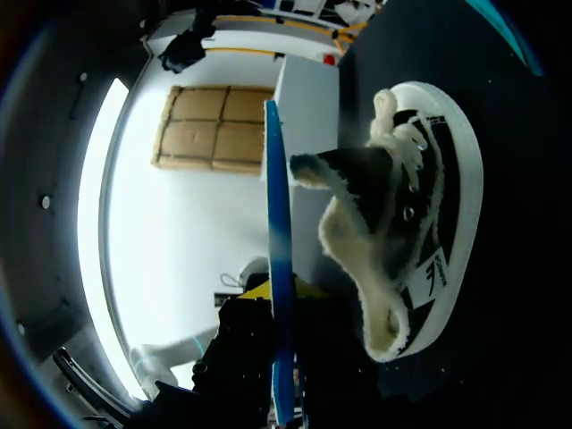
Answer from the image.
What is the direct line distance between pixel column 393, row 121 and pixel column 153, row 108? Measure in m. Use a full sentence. Going straight from pixel column 393, row 121 to pixel column 153, row 108 covers 2.14 metres.
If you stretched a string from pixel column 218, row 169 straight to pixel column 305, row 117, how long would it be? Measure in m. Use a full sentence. The direct distance between pixel column 218, row 169 and pixel column 305, row 117 works out to 1.22 metres.
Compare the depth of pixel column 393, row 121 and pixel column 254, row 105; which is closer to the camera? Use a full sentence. For pixel column 393, row 121 versus pixel column 254, row 105, closer to the camera is pixel column 393, row 121.
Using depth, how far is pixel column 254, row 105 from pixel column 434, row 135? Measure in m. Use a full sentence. The distance from pixel column 254, row 105 to pixel column 434, row 135 is 1.61 metres.
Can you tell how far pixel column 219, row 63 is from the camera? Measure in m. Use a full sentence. The z-distance from the camera to pixel column 219, row 63 is 1.45 metres.
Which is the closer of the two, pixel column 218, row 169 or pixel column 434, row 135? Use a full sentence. Pixel column 218, row 169 and pixel column 434, row 135 differ in depth, and the closer of them is pixel column 434, row 135.
